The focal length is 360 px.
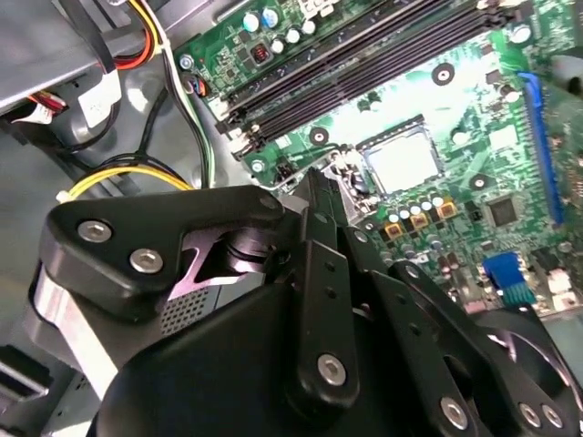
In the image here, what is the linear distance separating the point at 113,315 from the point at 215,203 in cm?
4.1

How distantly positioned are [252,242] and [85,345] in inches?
2.09

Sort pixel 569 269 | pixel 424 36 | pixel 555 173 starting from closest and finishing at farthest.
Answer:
pixel 424 36 → pixel 555 173 → pixel 569 269

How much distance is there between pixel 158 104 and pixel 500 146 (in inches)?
8.18

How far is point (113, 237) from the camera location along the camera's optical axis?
74 millimetres

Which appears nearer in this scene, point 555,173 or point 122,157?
point 122,157

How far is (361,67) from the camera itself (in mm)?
188

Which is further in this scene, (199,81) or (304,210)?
(199,81)

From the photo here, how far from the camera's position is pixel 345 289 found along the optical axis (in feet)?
0.28

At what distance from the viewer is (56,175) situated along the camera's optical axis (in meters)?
0.23

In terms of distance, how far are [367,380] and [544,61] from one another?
19.5cm

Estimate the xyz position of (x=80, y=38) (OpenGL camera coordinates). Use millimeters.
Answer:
(-77, 65, -130)

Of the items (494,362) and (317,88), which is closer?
(494,362)

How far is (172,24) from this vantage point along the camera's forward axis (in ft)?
0.63

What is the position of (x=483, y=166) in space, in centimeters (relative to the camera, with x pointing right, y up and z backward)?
(11.9, 3.1, -22.1)

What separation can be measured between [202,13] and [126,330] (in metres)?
0.18

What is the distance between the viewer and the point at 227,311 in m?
0.07

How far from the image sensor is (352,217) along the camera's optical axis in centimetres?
24.2

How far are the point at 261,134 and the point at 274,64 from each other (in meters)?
0.04

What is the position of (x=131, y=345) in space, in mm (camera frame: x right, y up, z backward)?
(-31, -25, -69)

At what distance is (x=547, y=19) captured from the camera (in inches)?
6.83

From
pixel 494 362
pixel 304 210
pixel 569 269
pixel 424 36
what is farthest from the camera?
pixel 569 269

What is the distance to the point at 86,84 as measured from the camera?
0.21 m
